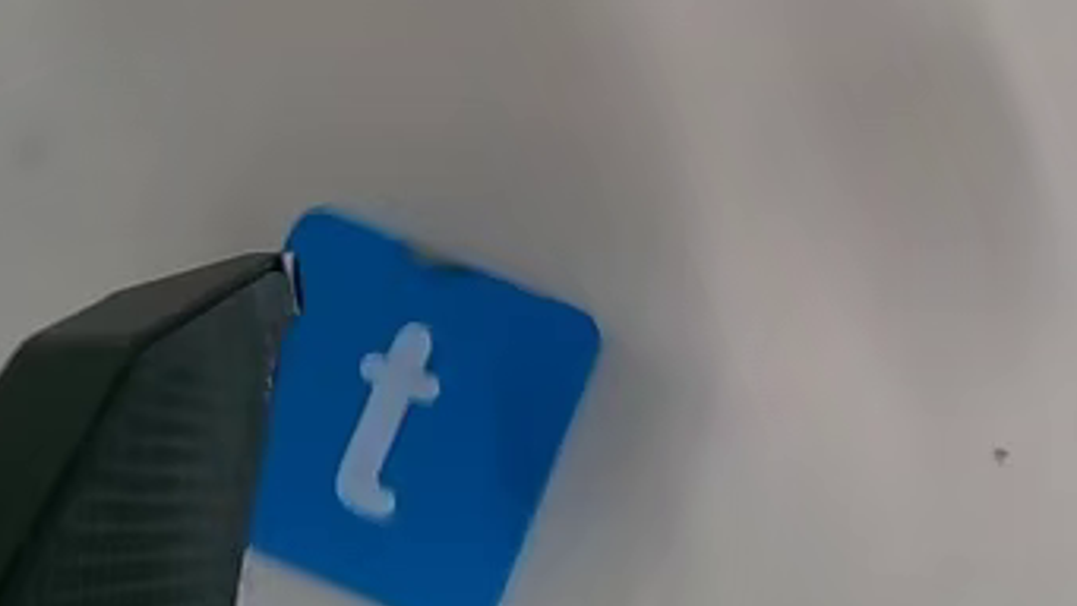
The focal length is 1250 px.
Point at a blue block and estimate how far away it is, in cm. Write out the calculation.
Location: (427, 386)
Edge pixels: (331, 582), (454, 268)
Size in pixels = √((454 - 331)² + (582 - 268)²) = 337 px
Physical size ≈ 3.2 cm
Distance from the camera = focal length · physical size / size in pixels = 1250 · 3.2 / 337 = 11.9 cm
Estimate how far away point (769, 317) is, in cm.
13.9
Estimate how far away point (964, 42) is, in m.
0.143
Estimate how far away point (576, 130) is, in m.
0.141
